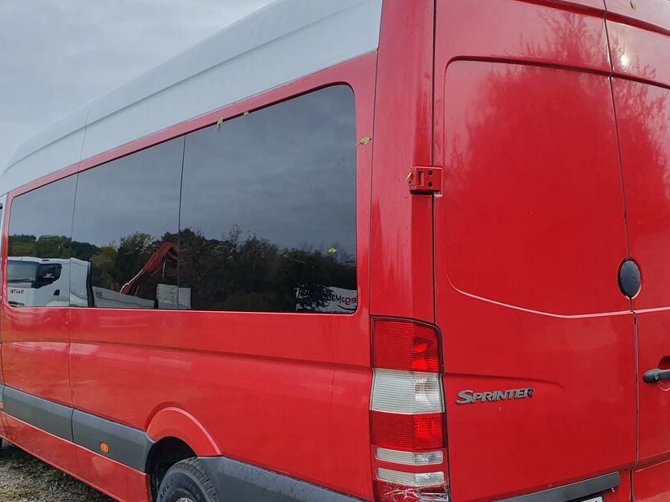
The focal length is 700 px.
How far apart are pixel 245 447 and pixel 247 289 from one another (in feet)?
2.06

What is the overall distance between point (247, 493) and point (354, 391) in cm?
79

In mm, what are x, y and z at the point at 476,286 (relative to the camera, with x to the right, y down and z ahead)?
(450, 113, 2210)

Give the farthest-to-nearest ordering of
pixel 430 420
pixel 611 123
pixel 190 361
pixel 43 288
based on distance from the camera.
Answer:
1. pixel 43 288
2. pixel 190 361
3. pixel 611 123
4. pixel 430 420

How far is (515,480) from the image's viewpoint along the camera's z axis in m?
2.23

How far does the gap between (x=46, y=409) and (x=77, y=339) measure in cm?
79

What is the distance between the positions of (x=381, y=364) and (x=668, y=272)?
1293 mm

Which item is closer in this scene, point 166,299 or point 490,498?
point 490,498

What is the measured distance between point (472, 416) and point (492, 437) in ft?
0.36

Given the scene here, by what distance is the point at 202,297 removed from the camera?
306cm

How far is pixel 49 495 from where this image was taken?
17.1 feet

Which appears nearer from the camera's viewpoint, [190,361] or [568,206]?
[568,206]

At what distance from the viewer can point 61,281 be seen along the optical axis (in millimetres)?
4448

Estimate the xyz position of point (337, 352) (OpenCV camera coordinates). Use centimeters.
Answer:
(1, 34, 232)

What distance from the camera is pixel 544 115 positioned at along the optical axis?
242 cm

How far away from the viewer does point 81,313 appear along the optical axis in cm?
414

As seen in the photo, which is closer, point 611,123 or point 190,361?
point 611,123

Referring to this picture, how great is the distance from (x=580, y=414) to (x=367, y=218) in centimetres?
100

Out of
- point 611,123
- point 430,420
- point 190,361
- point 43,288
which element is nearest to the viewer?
point 430,420

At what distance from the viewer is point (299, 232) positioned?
258cm

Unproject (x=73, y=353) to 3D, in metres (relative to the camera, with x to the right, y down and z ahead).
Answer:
(-1.59, 0.63, 4.25)

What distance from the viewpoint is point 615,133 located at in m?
2.61

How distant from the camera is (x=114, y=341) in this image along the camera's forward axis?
3778 mm
